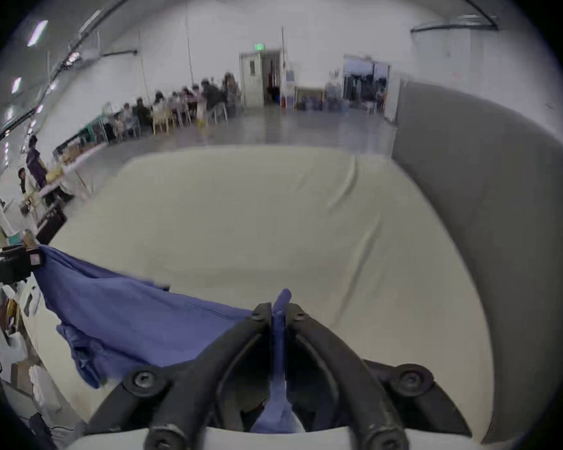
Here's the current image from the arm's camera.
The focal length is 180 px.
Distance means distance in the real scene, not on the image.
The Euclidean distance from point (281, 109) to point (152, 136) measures 4074 mm.
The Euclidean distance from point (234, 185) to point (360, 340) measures 686 mm.
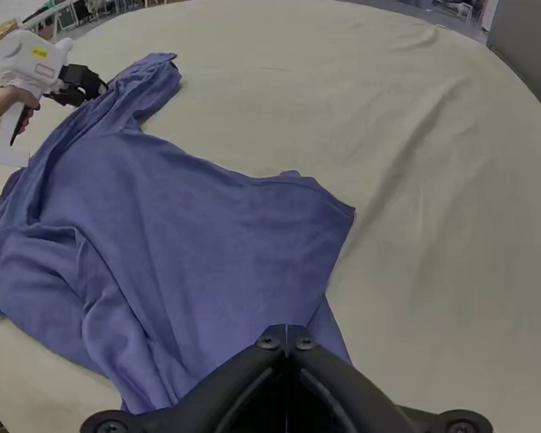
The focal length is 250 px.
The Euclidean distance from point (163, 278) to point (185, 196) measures 81 mm.
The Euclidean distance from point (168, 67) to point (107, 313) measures 366 mm.
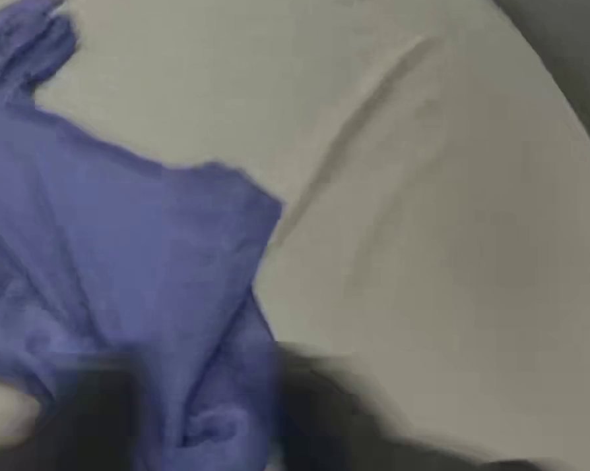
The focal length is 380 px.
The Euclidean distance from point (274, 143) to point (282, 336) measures 186 mm.
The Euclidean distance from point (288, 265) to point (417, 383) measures 135 mm.
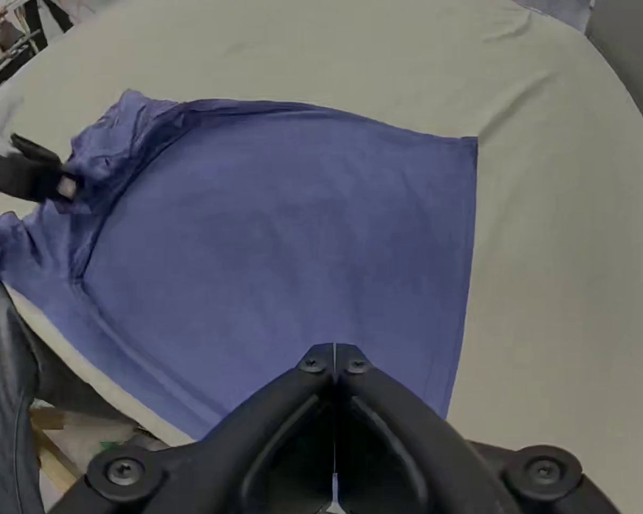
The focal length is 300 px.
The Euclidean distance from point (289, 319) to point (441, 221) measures 179 mm.
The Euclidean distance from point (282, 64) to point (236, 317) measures 407 mm.
